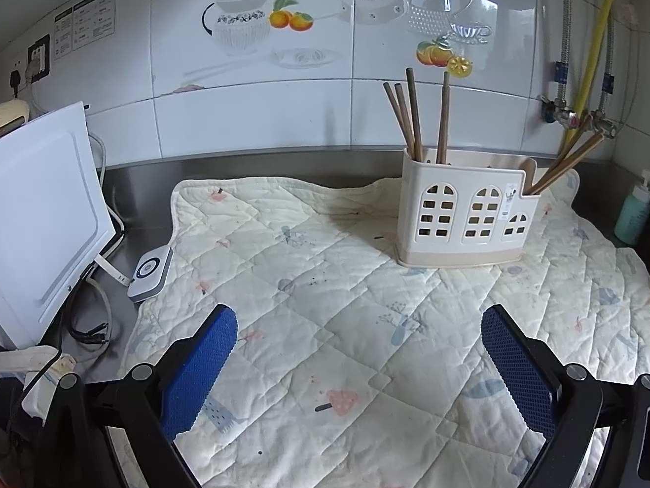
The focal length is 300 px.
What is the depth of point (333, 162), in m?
0.467
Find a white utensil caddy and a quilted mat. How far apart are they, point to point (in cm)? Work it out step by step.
White utensil caddy: pixel (465, 218), depth ≈ 36.1 cm
Quilted mat: pixel (357, 327), depth ≈ 30.3 cm
Offset in the image plane ≈ 17.6 cm
Depth offset = 36.1 − 30.3 = 5.8 cm
Distance = √(offset in the image plane² + depth offset²) = √(17.6² + 5.8²) = 18.5 cm
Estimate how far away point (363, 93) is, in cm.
44.4
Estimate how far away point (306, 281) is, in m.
0.362
